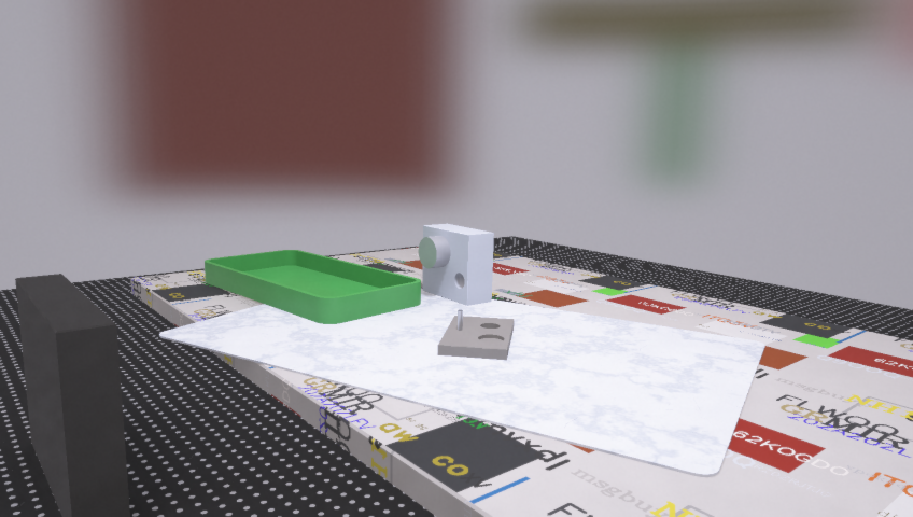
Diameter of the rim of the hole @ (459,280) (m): 0.023 metres
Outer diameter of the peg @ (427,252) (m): 0.046 metres
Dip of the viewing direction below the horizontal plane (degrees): 10 degrees
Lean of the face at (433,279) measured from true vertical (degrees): 0 degrees
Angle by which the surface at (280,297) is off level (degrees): 90 degrees
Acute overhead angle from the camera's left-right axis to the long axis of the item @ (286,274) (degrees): 44 degrees
